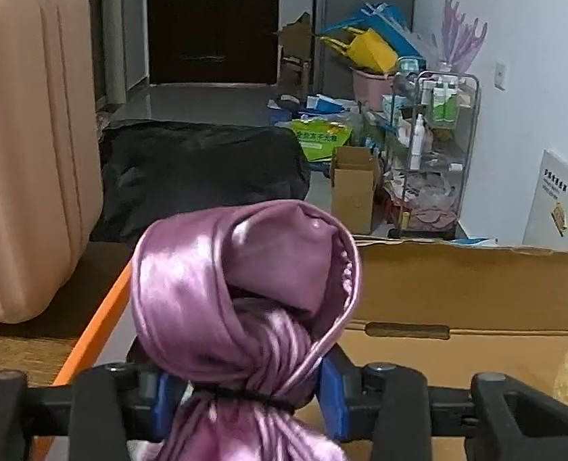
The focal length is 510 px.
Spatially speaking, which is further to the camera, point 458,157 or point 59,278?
point 458,157

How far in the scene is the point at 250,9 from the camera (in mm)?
4181

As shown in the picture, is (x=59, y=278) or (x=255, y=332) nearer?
(x=255, y=332)

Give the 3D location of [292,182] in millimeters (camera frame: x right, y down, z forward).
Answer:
(18, -100, 1065)

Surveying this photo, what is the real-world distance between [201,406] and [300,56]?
159.50 inches

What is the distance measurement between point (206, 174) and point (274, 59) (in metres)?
3.634

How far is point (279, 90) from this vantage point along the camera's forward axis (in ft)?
14.166

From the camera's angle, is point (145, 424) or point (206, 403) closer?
point (145, 424)

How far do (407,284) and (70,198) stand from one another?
0.225 metres

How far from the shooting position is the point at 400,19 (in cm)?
221.2

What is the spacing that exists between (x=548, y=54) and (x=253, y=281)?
145.4cm

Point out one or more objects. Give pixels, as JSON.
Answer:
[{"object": "satin scarf", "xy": [241, 302]}]

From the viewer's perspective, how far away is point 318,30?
264.6 centimetres

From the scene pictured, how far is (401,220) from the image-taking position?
2.000 m

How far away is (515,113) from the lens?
4.850 ft

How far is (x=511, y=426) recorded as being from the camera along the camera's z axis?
78 mm

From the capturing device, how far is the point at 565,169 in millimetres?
1170

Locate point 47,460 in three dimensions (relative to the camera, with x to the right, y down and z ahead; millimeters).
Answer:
(-83, 83, 152)
